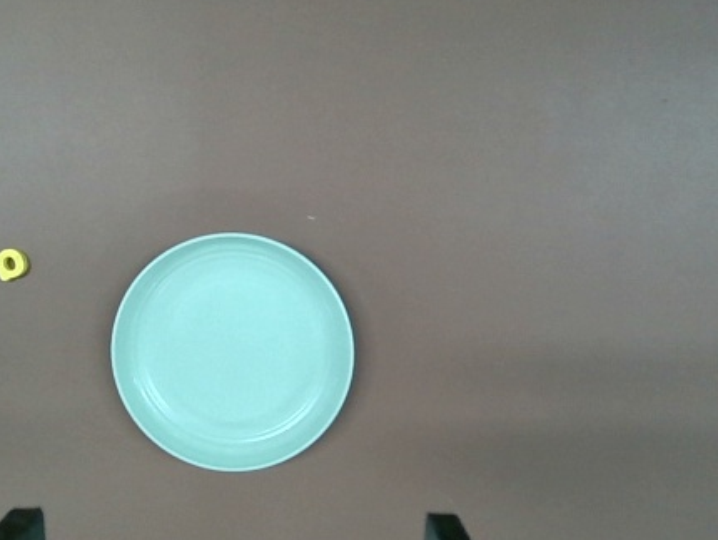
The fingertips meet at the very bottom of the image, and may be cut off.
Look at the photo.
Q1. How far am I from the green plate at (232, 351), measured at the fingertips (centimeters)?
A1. 38.5

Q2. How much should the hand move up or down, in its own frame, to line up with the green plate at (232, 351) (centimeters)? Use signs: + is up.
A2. -3.5

